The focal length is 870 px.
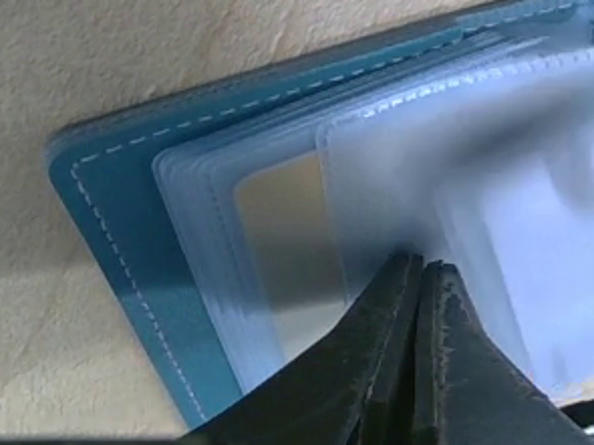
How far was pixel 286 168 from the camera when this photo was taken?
0.128 metres

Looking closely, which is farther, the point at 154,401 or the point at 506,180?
the point at 154,401

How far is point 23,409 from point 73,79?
7.6 cm

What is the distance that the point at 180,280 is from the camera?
14.1 centimetres

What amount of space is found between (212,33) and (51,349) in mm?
67

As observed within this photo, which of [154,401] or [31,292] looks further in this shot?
[154,401]

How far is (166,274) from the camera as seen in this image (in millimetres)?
139

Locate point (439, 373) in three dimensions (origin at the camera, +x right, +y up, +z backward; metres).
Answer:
(0.015, -0.016, -0.093)

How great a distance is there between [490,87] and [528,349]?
0.074 meters

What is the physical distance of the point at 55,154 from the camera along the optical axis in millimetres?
118

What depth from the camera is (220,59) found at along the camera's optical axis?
0.115 meters

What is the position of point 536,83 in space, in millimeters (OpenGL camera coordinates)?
(37, 21, -129)

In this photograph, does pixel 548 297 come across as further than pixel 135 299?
Yes

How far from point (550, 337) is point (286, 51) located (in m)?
0.096

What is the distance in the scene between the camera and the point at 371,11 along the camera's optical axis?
0.115 metres

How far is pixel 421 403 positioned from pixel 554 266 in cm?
8.5

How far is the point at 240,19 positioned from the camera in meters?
0.111

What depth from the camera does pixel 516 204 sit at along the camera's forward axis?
14.7 centimetres

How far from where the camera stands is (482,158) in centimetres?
13.7

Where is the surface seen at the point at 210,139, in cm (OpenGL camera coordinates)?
(-1.1, 1.1, -12.2)

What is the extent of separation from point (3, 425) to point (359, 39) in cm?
9.7
